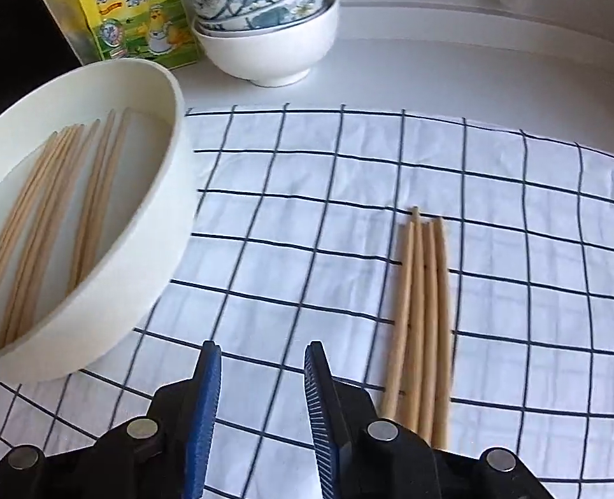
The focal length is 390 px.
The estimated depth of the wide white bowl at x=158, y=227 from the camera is 0.201 m.
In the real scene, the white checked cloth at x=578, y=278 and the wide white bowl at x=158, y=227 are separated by 0.265 m, point to point.
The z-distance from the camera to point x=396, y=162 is 0.274 m.
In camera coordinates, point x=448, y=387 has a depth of 0.192 m.
